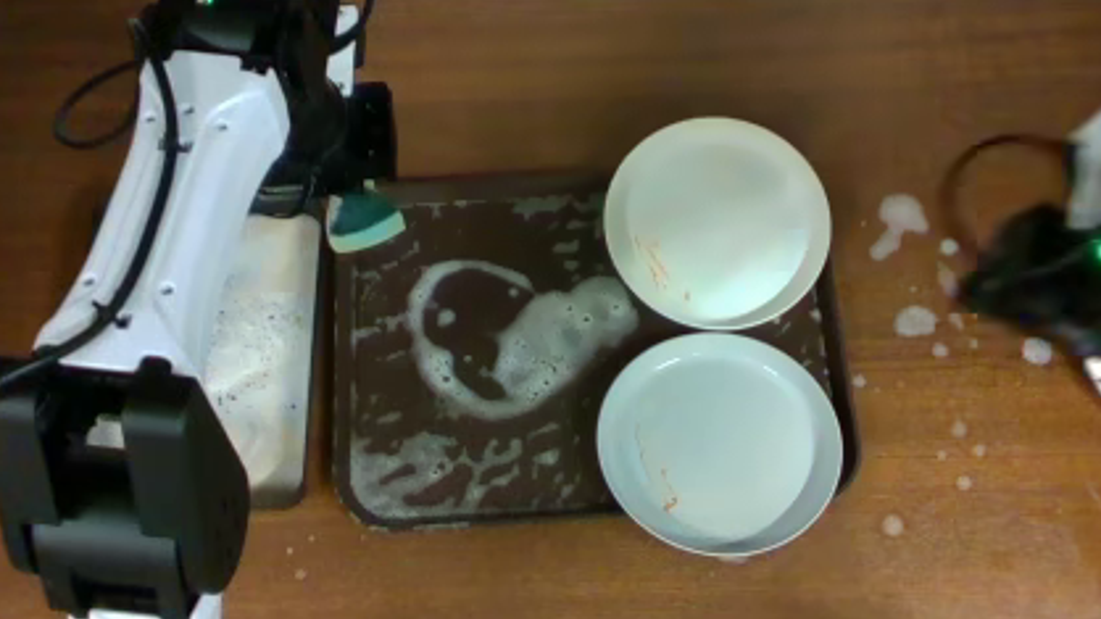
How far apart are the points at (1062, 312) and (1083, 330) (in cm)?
2.1
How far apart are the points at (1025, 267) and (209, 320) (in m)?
0.45
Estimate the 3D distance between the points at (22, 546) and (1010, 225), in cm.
56.4
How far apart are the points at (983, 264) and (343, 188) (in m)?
0.41
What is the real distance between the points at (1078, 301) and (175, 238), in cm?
48.9
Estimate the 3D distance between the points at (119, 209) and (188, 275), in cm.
4.8
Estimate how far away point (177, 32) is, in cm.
59.8
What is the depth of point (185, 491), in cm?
50.2
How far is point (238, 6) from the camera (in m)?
0.61
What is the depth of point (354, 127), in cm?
77.7
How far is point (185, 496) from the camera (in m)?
0.50
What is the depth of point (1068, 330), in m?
0.70
